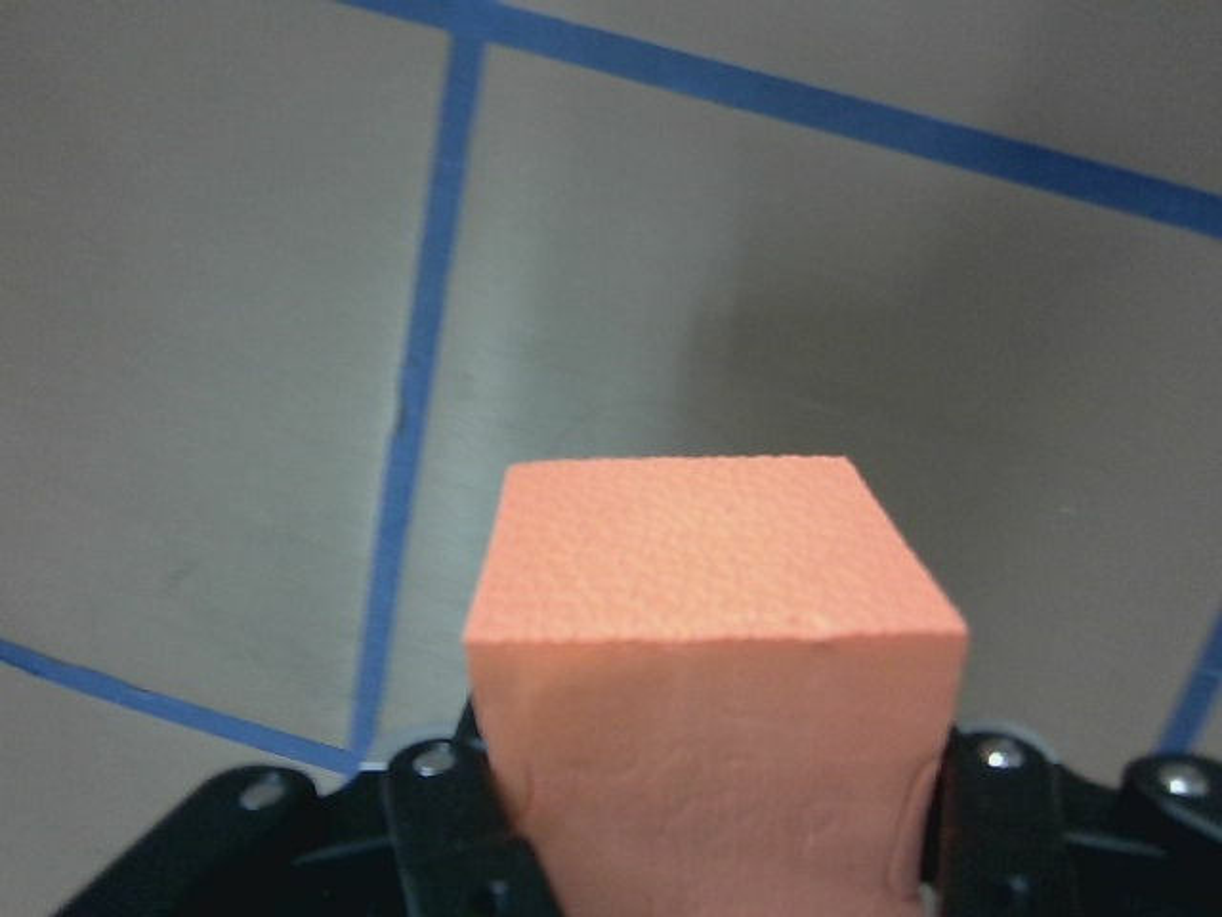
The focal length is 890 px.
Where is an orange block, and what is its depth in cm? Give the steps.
Position in the image: (715, 650)
Endpoints: (472, 686), (957, 686)
Apparent span = 957 - 472 = 485 px
True span ≈ 5.9 cm
Depth = focal length × true span / apparent span = 890 × 5.9 / 485 = 10.8 cm
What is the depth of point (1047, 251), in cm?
23.4
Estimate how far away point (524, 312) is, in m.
0.261
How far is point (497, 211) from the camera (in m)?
0.253
